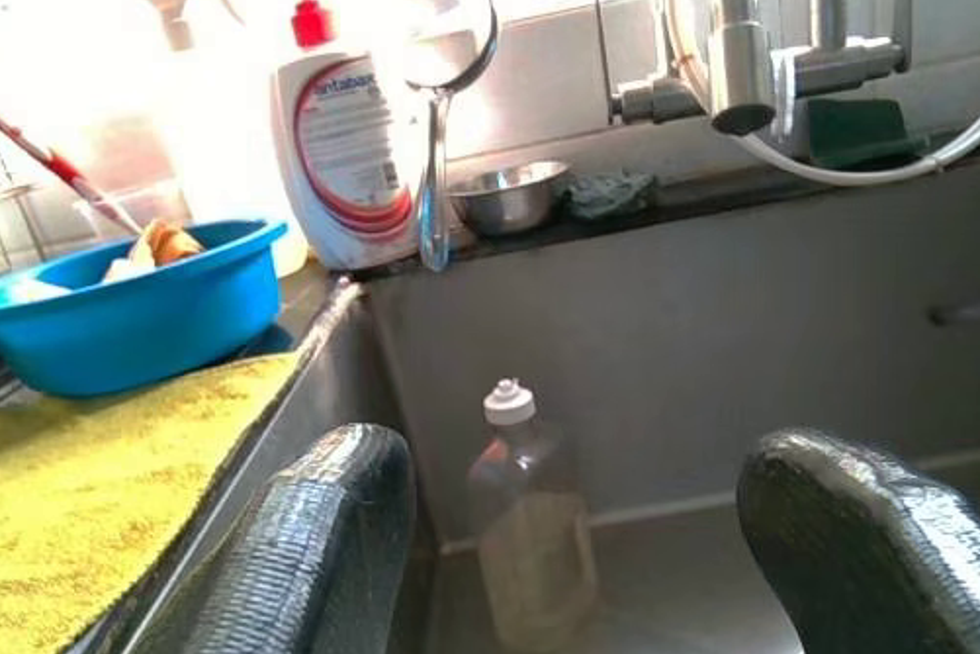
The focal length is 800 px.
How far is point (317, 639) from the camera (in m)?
0.062
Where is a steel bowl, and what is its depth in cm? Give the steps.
Pixel: (513, 200)
Edge pixels: (458, 214), (564, 187)
Span in the image = sqrt((564 - 458)^2 + (214 - 187)^2) = 109 px
Actual span: about 7.1 cm
Depth = focal length * actual span / span in the image = 800 * 7.1 / 109 = 52.1 cm
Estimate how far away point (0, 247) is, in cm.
53.2
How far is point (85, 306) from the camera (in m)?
0.344
